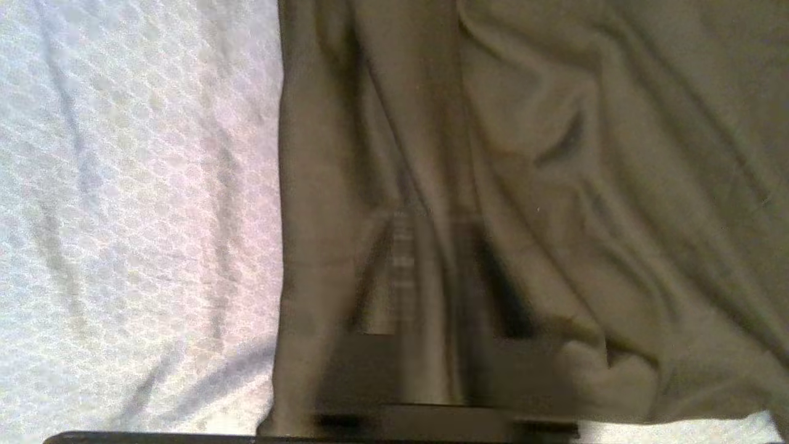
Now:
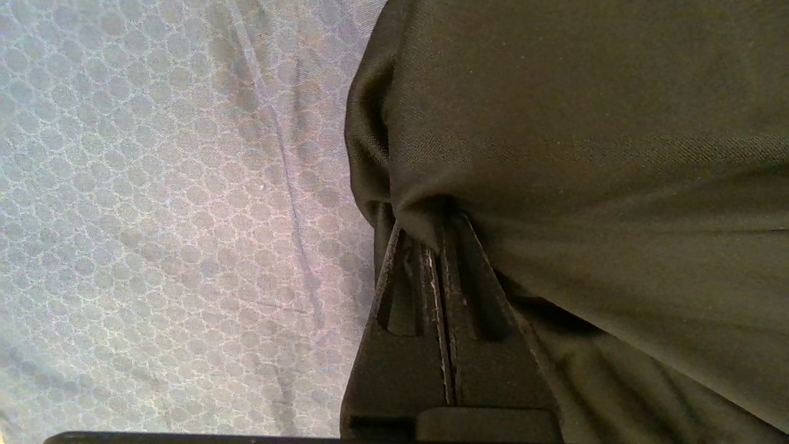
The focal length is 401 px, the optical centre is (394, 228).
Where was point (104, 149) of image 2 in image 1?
out of view
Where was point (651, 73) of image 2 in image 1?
out of view
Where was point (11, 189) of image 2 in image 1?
out of view
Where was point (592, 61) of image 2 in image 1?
out of view
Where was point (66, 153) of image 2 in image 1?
out of view
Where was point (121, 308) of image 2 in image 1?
out of view
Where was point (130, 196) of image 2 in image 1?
out of view
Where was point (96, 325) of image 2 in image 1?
out of view
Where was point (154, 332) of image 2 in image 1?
out of view
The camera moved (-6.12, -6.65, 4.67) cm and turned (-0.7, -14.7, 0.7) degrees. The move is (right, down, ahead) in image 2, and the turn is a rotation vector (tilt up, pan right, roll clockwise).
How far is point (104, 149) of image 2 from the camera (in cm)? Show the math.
Same point in image 1: out of view, so can't triangulate
Estimated depth ~ 12.5 cm
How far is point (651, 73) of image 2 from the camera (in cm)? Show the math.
Same point in image 1: out of view, so can't triangulate
Estimated depth ~ 11.2 cm
